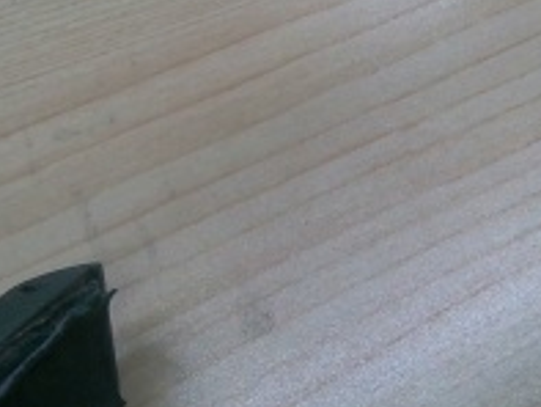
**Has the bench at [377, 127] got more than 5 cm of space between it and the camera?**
yes

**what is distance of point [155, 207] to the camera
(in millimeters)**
118 mm

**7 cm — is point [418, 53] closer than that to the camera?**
no

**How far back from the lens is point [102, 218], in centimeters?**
11.8 cm

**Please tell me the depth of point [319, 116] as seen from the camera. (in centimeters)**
12.4 cm

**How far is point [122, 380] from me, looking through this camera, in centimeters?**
10.2 cm

